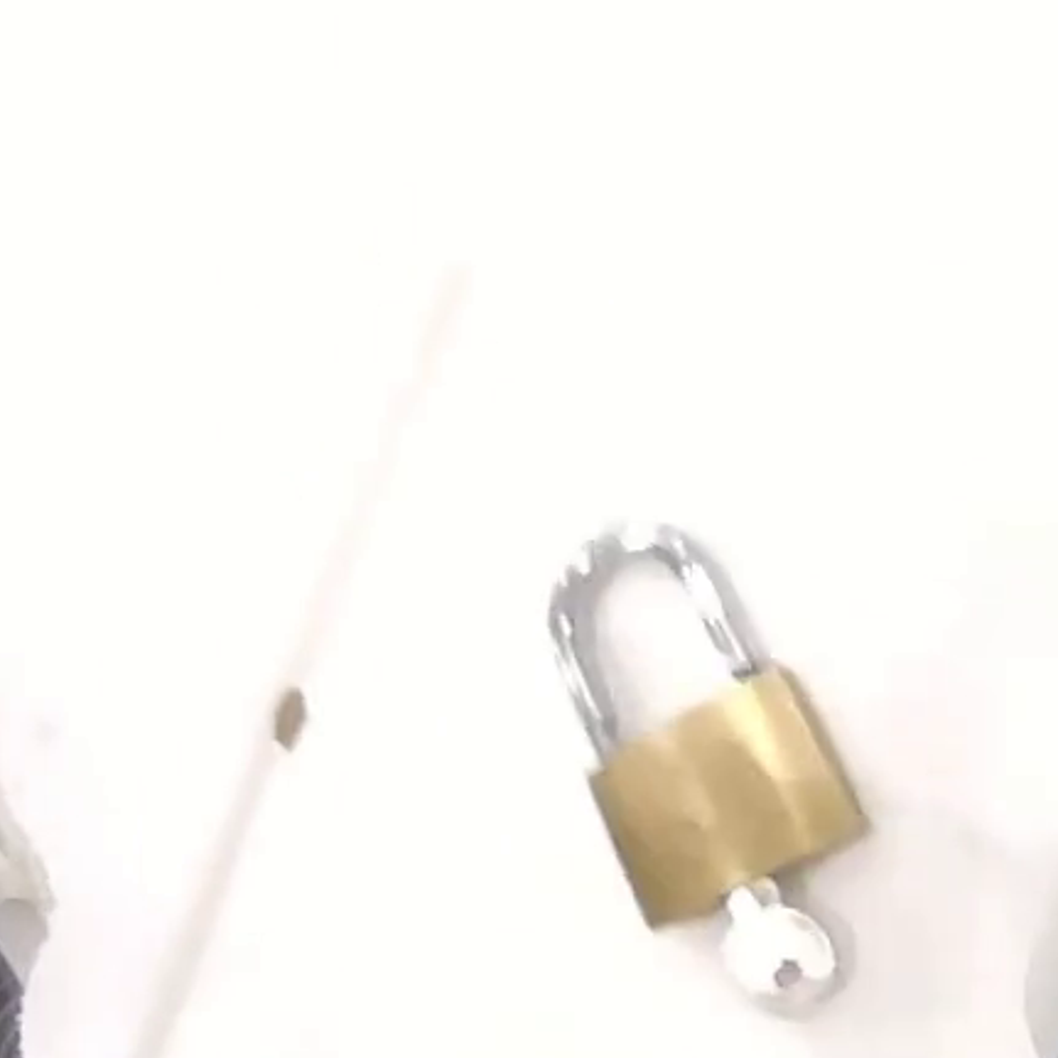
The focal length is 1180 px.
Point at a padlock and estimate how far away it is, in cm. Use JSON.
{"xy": [740, 791], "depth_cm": 21.2}
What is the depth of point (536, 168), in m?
0.266
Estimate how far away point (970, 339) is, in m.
0.211
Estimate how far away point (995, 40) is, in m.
0.214
